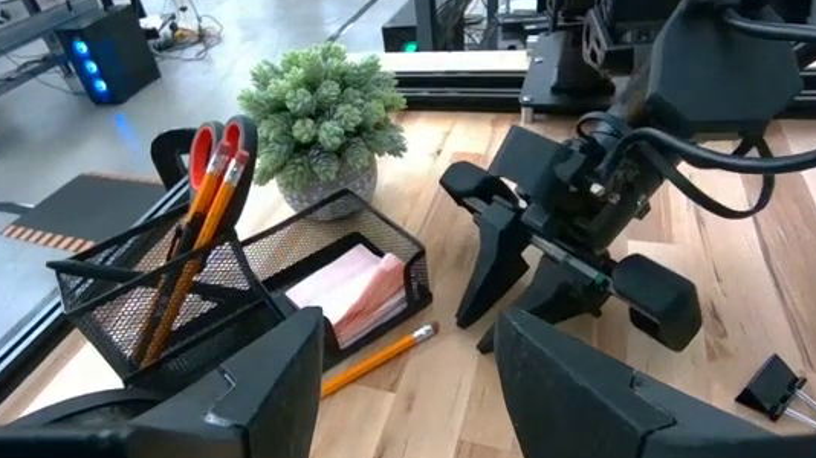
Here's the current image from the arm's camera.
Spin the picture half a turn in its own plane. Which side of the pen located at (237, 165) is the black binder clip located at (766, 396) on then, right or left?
left

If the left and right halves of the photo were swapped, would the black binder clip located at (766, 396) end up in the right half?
no

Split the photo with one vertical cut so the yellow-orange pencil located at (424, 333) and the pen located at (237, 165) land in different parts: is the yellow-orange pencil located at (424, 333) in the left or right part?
right

